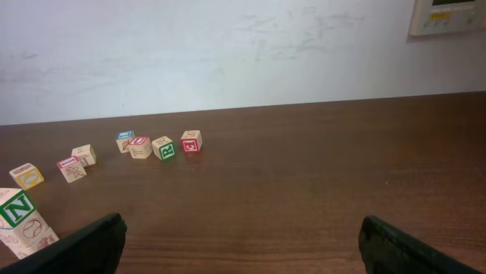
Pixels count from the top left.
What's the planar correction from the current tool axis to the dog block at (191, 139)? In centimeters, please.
9.3 cm to the left, 12.3 cm down
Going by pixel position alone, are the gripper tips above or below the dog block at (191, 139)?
Below
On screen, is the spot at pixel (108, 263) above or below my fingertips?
Below
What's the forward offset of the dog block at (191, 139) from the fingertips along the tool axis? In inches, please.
Around 13.3 in
